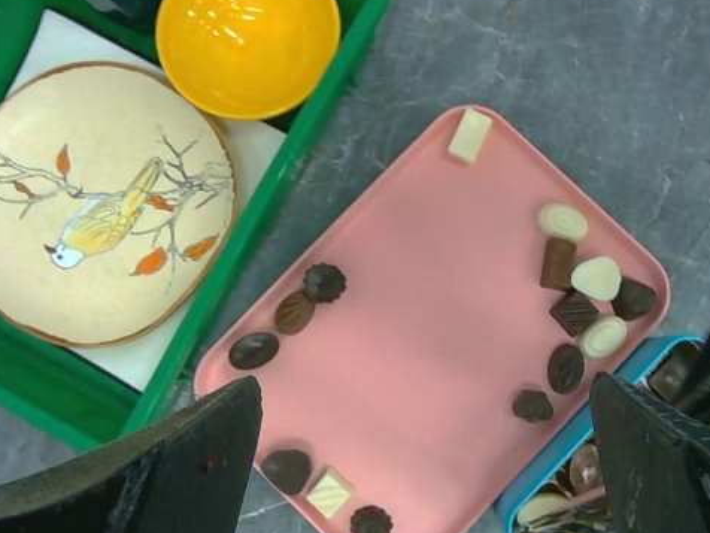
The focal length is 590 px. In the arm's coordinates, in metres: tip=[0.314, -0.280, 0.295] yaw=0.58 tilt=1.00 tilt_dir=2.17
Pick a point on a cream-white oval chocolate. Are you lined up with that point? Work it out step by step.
Cream-white oval chocolate: at (560, 221)
Spot straight below the gripper: (440, 384)
Error right in the image ≈ 0.088 m
Error up in the image ≈ 0.116 m
Image right, in the arm's axes = (cos(yaw), sin(yaw)) = (cos(0.58), sin(0.58)) = (0.836, 0.548)
Image up, in the arm's axes = (-sin(yaw), cos(yaw)) = (-0.548, 0.836)
Move = error right × image right + error up × image up = 0.088 × (0.836, 0.548) + 0.116 × (-0.548, 0.836) = (0.010, 0.145) m
New position = tip + move = (0.314, -0.280) + (0.010, 0.145) = (0.324, -0.135) m
Distance to move = √(0.010² + 0.145²) = 0.145 m
Lined up (within 0.02 m)? 0.145 ≥ 0.02, so no
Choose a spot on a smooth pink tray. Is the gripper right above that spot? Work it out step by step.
Smooth pink tray: at (403, 375)
Spot straight below the gripper: (440, 384)
Error right in the image ≈ -0.027 m
Error up in the image ≈ 0.006 m
Image right, in the arm's axes = (cos(yaw), sin(yaw)) = (cos(0.58), sin(0.58)) = (0.836, 0.548)
Image up, in the arm's axes = (-sin(yaw), cos(yaw)) = (-0.548, 0.836)
Move = error right × image right + error up × image up = -0.027 × (0.836, 0.548) + 0.006 × (-0.548, 0.836) = (-0.026, -0.010) m
New position = tip + move = (0.314, -0.280) + (-0.026, -0.010) = (0.288, -0.290) m
Distance to move = √((-0.026)² + (-0.010)²) = 0.028 m
Lined up (within 0.02 m)? 0.028 ≥ 0.02, so no
